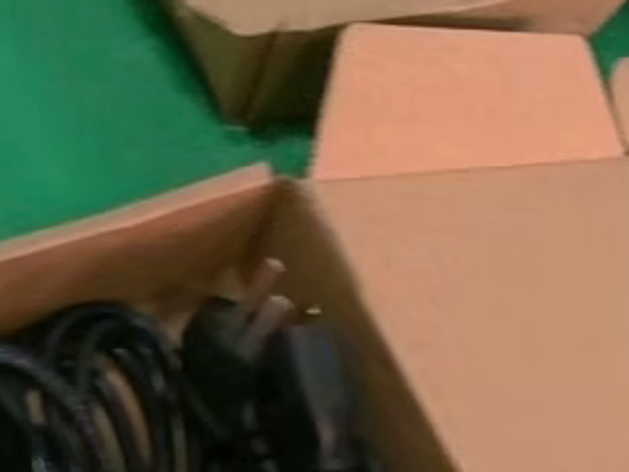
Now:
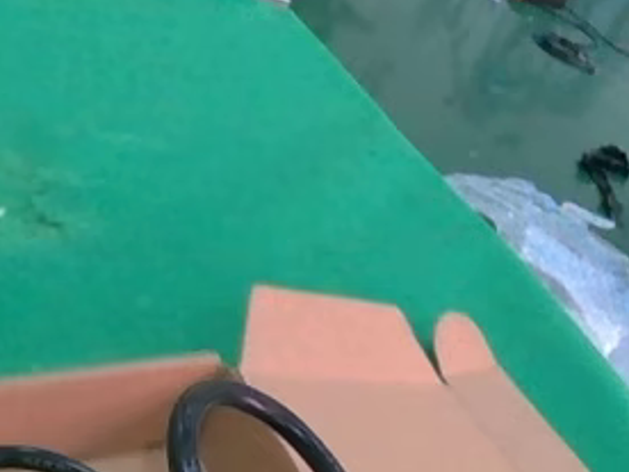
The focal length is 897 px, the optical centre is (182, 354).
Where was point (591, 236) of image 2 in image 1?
out of view
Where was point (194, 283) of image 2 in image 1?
out of view
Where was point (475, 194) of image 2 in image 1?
out of view
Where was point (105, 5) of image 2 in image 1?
out of view
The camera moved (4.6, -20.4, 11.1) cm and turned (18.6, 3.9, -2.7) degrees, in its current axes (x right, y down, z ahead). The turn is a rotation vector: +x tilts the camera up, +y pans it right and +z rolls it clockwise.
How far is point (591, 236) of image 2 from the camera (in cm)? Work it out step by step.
Match in image 1: out of view, so can't triangulate
Depth by eye ~ 230.4 cm
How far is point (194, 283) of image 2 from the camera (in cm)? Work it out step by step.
Match in image 1: out of view, so can't triangulate
Depth by eye ~ 53.2 cm
